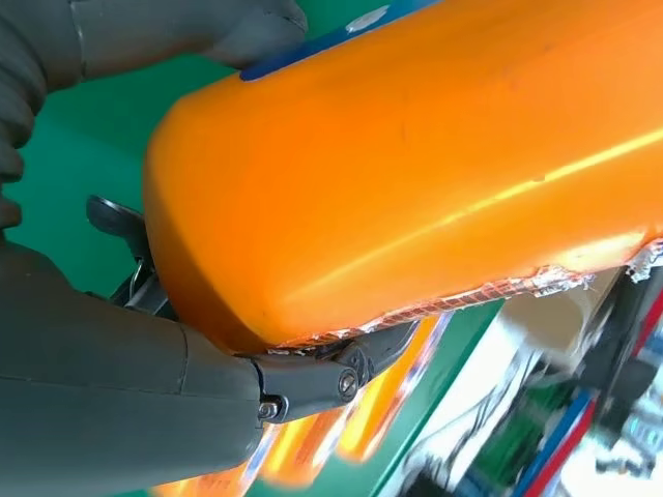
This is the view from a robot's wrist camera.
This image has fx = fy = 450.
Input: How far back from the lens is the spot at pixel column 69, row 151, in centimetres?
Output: 21.0 cm
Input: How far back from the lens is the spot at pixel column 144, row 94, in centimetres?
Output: 22.0 cm
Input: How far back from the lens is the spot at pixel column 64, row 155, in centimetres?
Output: 21.0 cm
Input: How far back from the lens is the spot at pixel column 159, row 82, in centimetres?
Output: 22.2 cm
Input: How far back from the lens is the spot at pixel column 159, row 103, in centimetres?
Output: 22.6 cm
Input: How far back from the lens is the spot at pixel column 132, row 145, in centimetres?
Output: 22.6 cm
